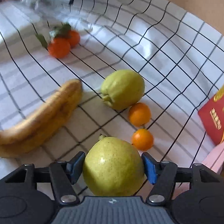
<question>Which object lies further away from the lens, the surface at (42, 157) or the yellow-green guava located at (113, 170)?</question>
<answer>surface at (42, 157)</answer>
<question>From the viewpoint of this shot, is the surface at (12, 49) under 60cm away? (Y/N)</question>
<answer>Y</answer>
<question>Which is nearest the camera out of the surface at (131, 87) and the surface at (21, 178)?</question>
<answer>surface at (21, 178)</answer>
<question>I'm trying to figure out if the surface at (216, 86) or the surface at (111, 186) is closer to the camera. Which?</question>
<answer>surface at (111, 186)</answer>
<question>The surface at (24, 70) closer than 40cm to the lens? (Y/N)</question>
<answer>Y</answer>
